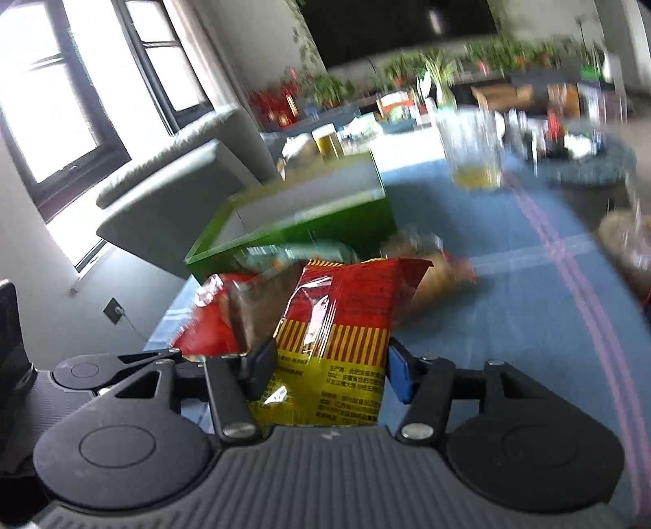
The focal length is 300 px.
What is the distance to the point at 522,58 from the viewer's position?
65.09 inches

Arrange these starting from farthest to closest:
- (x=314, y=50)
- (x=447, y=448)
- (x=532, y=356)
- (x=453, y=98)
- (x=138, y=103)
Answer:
(x=314, y=50), (x=138, y=103), (x=453, y=98), (x=532, y=356), (x=447, y=448)

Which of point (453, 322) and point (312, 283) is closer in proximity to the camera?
point (312, 283)

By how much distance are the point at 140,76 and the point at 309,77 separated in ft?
4.56

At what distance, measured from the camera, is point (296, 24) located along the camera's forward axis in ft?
6.32

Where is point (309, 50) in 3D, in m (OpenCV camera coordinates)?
(-0.165, -1.877, 2.079)

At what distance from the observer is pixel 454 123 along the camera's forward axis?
355mm

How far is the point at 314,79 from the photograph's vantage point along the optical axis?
2.18 m

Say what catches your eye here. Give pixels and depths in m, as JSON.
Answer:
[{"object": "grey sofa", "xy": [183, 179], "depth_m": 0.642}, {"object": "blue tablecloth", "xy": [509, 305], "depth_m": 0.222}]

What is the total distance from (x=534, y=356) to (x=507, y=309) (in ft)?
0.17

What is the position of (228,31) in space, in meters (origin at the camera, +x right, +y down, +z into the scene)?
(-0.899, -2.149, 1.970)

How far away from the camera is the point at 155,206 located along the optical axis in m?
0.71

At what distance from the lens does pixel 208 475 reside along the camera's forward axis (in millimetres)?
41

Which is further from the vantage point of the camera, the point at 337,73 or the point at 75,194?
the point at 337,73

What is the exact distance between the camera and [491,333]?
0.21m

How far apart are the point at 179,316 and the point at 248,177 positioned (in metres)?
0.45

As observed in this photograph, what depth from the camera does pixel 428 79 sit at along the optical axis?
111.4 cm

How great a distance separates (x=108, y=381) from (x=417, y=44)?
2.81 m
